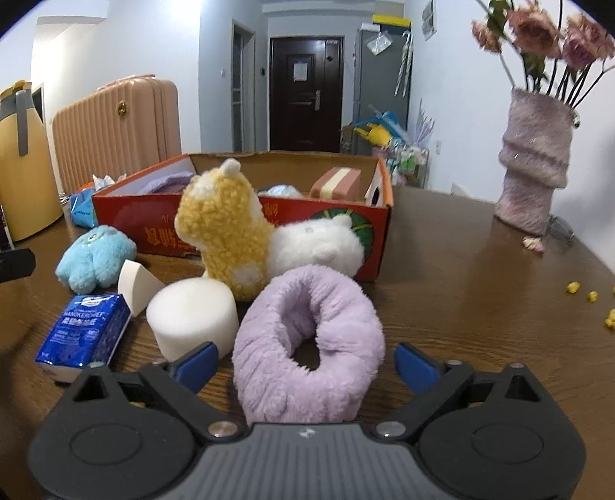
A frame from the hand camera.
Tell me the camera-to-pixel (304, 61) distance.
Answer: about 3.59 metres
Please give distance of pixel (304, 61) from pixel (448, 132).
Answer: about 3.56 metres
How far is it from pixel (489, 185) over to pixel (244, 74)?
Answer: about 3.66 metres
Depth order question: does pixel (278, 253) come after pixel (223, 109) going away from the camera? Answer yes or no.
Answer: no
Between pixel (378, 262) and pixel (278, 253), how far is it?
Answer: about 0.09 metres
